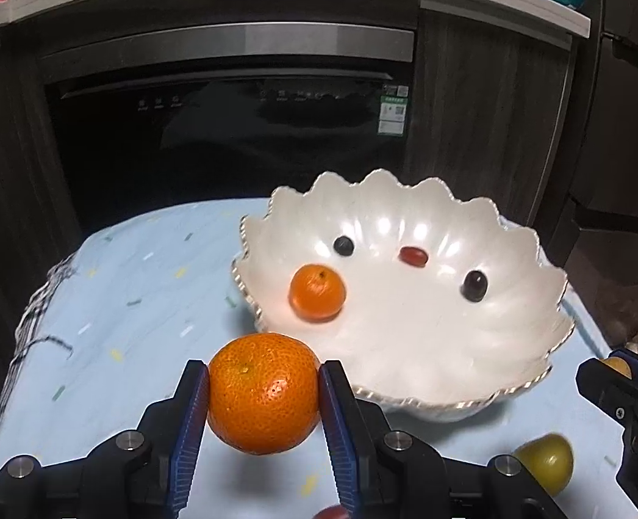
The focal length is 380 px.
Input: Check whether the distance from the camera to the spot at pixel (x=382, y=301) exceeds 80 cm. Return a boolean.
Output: False
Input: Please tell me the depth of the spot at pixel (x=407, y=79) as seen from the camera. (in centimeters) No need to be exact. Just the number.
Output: 52
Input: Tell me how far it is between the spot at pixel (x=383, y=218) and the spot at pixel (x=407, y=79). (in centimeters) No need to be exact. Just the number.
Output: 27
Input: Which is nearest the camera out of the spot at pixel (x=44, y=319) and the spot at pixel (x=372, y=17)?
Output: spot at pixel (x=44, y=319)
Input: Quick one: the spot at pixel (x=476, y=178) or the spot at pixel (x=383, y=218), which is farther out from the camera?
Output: spot at pixel (x=476, y=178)
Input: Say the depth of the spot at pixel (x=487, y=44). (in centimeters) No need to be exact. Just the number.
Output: 49
